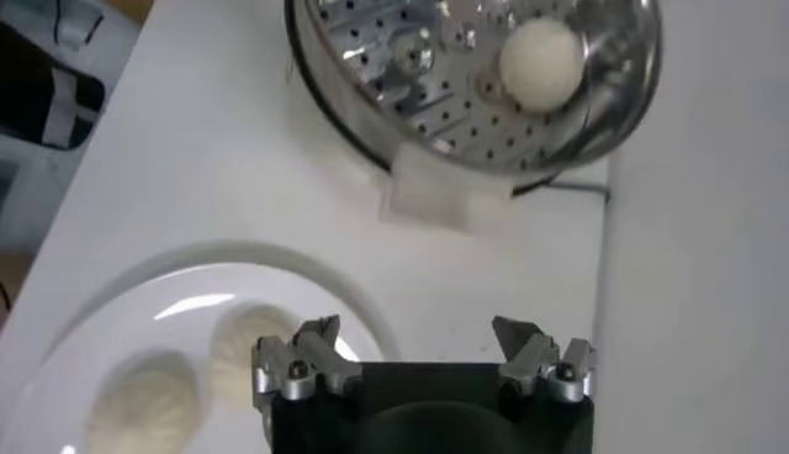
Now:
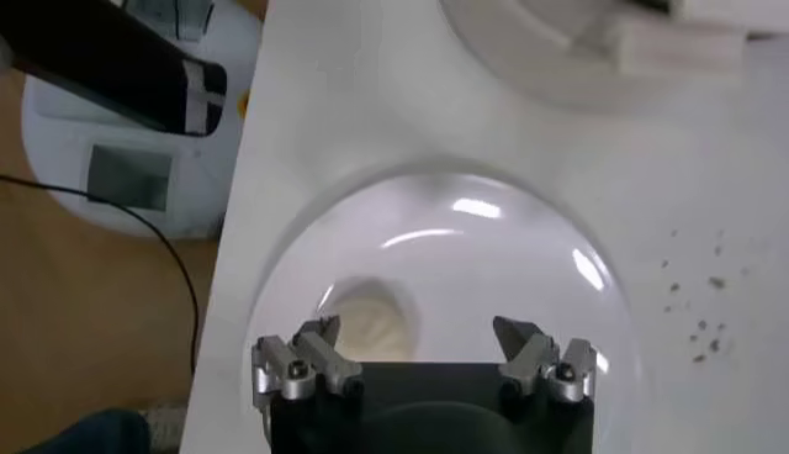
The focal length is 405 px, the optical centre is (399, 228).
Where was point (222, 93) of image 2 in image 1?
[95, 109]
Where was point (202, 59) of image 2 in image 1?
[78, 70]
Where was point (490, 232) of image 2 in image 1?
[292, 314]
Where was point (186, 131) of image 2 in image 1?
[44, 141]
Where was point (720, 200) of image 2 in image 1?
[491, 303]
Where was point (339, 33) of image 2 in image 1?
[187, 116]
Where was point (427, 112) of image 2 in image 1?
[256, 200]
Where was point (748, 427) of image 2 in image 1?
out of view
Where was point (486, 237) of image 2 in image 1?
[288, 318]
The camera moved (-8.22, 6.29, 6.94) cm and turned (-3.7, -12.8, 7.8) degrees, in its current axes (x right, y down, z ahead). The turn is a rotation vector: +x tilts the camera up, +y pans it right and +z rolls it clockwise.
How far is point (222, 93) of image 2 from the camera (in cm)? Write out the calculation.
Same point in image 1: (95, 109)
Lens distortion: small
Without the rotation = (95, 109) rotated by (3.7, 12.8, -7.8) degrees = (201, 130)
Parallax in y = 130 - 93 = 37 px
Pixels from centre = 130 - 228 = -98 px
Depth = (focal length · move down - pixels from centre · move ahead) / parallax = (405 · 6.29 - (-98) · 6.94) / 37 = (2547.45 - (-680.12)) / 37 = 3227.57 / 37 = 87.2 cm
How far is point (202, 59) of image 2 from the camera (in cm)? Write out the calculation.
Same point in image 1: (78, 70)
Lens distortion: small
Without the rotation = (78, 70) rotated by (3.7, 12.8, -7.8) degrees = (183, 98)
Parallax in y = 98 - 59 = 39 px
Pixels from centre = 98 - 228 = -130 px
Depth = (focal length · move down - pixels from centre · move ahead) / parallax = (405 · 6.29 - (-130) · 6.94) / 39 = (2547.45 - (-902.2)) / 39 = 3449.65 / 39 = 88.5 cm
